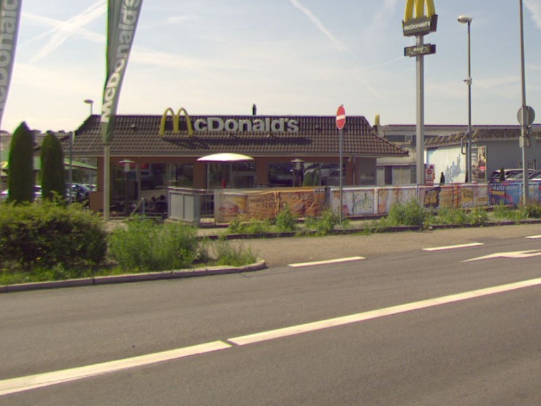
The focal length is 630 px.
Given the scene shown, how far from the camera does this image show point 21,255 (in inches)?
374

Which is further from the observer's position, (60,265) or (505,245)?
(505,245)

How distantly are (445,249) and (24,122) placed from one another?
39.8ft

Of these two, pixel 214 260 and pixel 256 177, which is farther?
pixel 256 177

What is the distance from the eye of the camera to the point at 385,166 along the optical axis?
211ft

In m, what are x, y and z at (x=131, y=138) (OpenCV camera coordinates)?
(-6.06, -2.84, 29.54)

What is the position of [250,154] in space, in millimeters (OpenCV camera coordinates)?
(-805, -2072, 28020)

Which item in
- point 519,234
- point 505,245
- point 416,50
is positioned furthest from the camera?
point 416,50

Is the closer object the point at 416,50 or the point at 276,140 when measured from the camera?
the point at 276,140

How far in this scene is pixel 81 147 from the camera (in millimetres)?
28847

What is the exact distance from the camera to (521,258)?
961 centimetres

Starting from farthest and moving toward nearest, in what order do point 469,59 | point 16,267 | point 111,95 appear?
point 469,59
point 111,95
point 16,267

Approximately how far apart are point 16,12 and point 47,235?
12.3 metres

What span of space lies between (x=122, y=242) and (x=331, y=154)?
19.0 metres

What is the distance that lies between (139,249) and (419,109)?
3591 centimetres

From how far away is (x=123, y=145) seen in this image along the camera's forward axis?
94.6ft

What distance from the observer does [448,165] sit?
1913 inches

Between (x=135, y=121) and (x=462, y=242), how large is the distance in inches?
821

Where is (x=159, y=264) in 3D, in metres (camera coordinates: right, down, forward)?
(-1.55, 0.83, 9.60)

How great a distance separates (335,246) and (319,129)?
17.4 meters

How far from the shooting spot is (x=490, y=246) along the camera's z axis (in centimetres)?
1155

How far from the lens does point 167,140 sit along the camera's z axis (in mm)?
29149

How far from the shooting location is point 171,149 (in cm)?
2859
